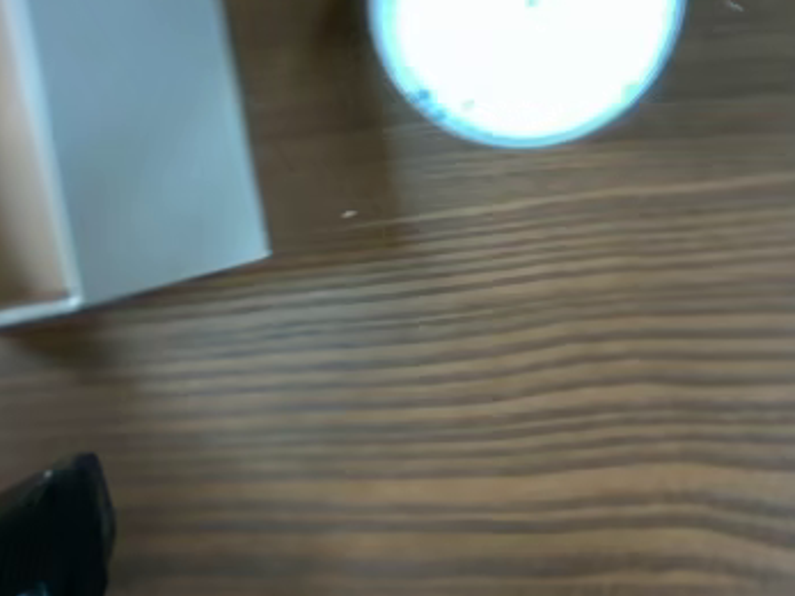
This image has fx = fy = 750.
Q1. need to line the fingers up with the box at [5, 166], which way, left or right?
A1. left

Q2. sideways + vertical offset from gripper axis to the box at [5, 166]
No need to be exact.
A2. 0.22 metres to the left / 0.04 metres down

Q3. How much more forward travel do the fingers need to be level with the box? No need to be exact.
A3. about 0.24 metres

